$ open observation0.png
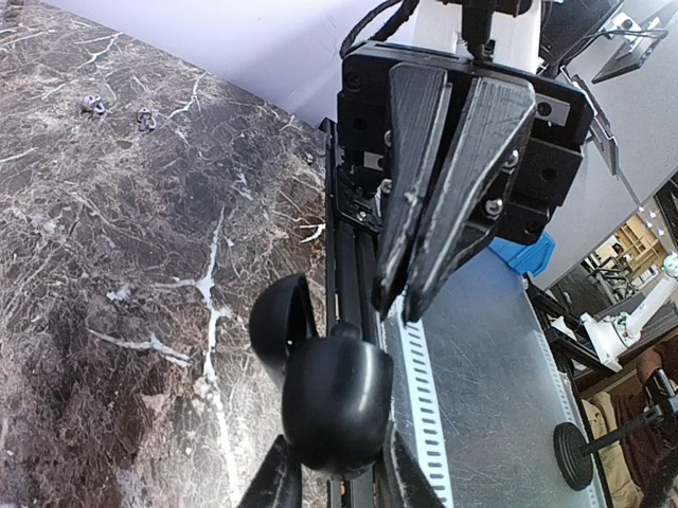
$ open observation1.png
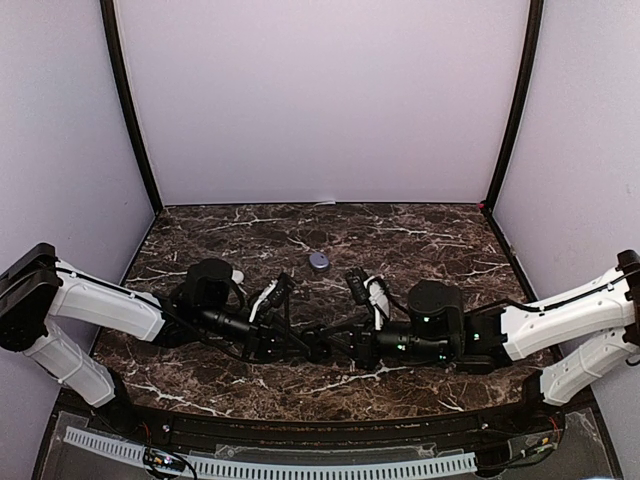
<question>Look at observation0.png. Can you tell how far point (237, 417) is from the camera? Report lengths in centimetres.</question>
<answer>around 21.7 centimetres</answer>
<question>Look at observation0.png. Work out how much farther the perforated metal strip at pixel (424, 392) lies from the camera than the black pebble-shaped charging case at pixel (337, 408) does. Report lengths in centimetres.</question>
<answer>around 26.5 centimetres</answer>
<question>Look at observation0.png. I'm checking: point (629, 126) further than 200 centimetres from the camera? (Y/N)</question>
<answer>N</answer>
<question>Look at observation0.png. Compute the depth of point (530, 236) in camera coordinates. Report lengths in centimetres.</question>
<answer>around 13.8 centimetres</answer>
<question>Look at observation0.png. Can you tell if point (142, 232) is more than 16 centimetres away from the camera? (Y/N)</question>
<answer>Y</answer>
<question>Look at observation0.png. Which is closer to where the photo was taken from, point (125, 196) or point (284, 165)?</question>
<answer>point (125, 196)</answer>
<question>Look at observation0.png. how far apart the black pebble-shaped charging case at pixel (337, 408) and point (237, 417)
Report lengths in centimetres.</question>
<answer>around 18.2 centimetres</answer>
